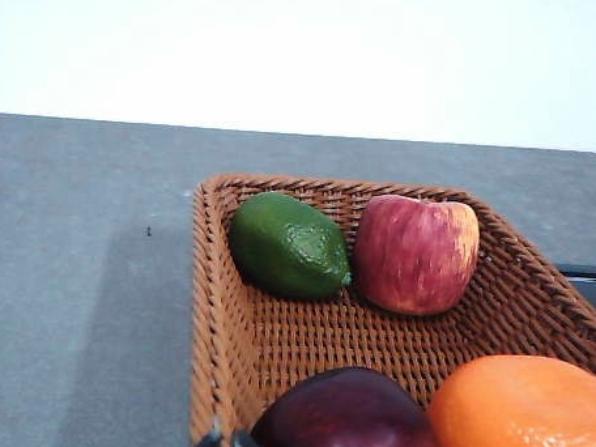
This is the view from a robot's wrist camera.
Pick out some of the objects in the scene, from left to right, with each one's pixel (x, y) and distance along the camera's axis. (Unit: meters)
1. green avocado: [281, 243], 0.350 m
2. red apple: [411, 256], 0.332 m

